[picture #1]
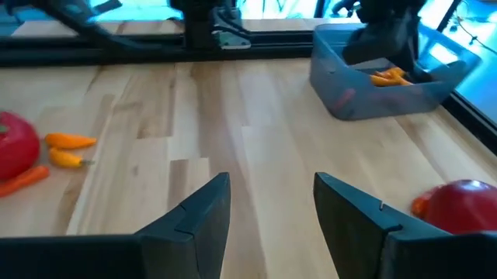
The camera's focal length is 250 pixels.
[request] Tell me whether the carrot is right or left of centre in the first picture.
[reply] left
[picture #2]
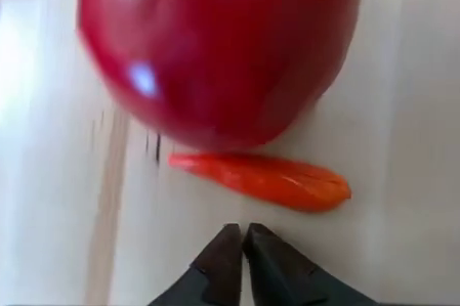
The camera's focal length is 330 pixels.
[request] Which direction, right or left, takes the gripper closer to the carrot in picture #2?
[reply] right
